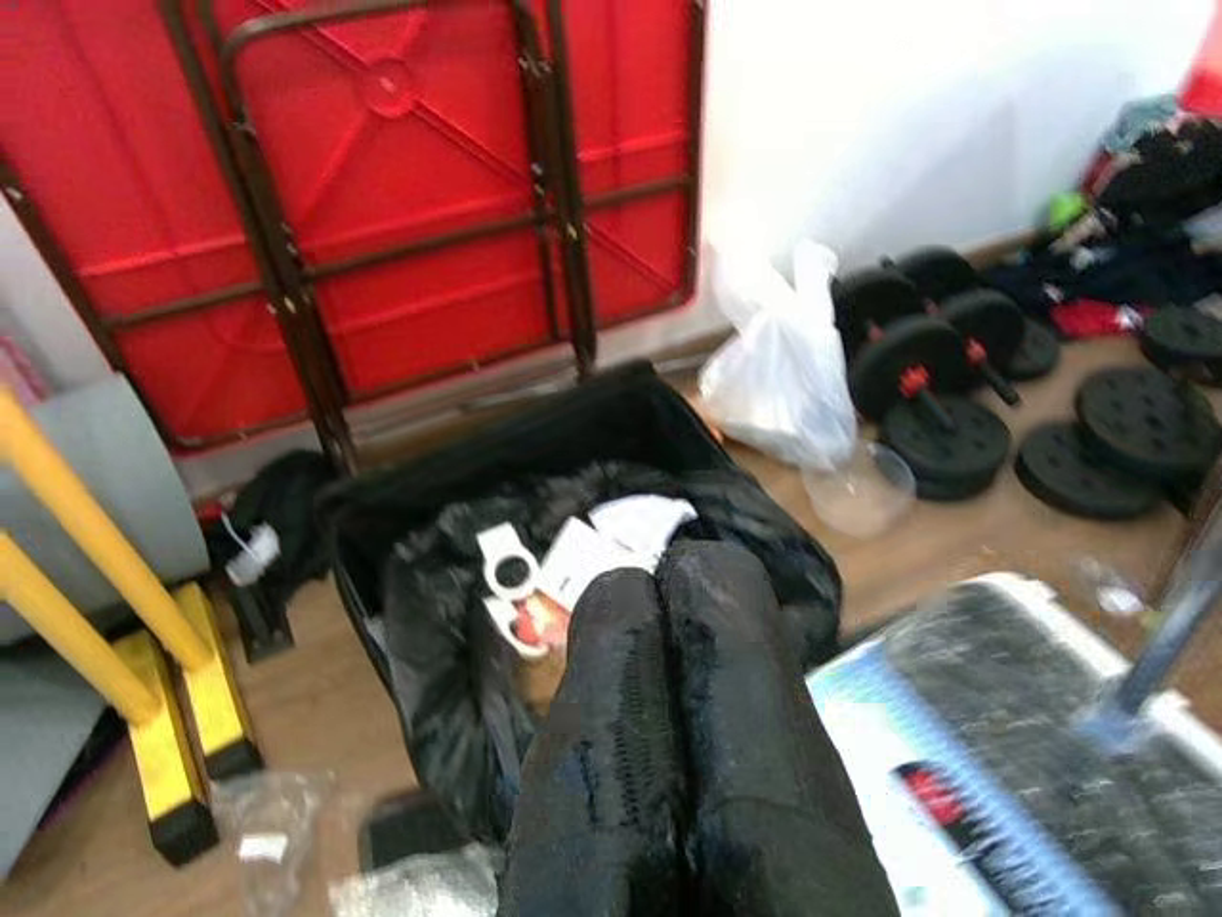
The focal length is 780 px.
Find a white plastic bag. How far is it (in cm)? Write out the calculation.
Position in the image: (774, 390)
Opposite edges: (761, 256), (784, 459)
Size in pixels = √((784 − 761)² + (459 − 256)²) = 204 px
Physical size ≈ 34.4 cm
Distance from the camera = focal length × physical size ÷ size in pixels = 780 × 34.4 ÷ 204 = 131.5 cm
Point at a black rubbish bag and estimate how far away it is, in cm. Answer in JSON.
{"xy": [621, 434], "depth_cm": 106.9}
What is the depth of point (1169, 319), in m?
1.51
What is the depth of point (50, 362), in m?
1.01
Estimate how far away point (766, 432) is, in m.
1.31
